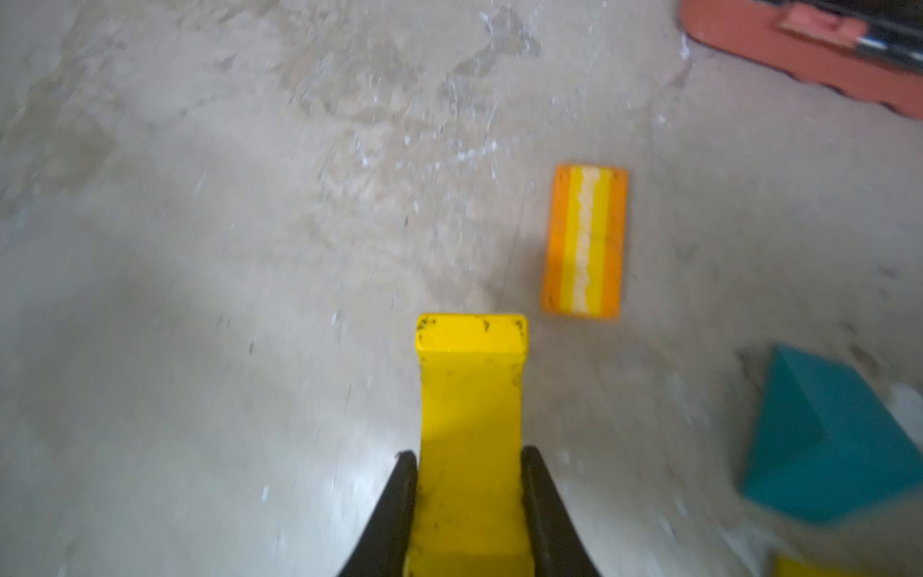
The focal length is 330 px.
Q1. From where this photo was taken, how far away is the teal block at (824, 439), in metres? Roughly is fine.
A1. about 0.10 metres

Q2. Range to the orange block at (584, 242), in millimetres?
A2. about 128 millimetres

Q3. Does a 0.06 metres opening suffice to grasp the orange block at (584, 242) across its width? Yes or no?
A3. yes

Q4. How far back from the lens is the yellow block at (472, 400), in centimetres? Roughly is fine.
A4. about 8 centimetres

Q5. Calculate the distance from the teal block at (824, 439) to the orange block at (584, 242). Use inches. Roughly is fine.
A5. about 4 inches

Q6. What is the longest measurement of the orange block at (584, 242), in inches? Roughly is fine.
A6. about 2 inches

